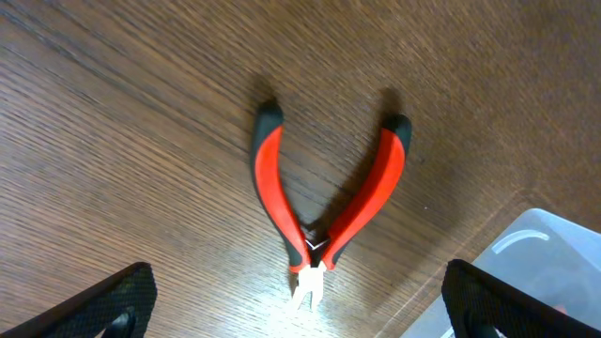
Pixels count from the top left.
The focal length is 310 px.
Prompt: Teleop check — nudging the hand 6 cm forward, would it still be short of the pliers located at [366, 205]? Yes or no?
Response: No.

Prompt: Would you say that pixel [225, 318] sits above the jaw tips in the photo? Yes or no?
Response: No.

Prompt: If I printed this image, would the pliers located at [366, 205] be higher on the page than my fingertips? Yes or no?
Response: Yes.

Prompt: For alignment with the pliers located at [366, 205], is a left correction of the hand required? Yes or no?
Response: No.

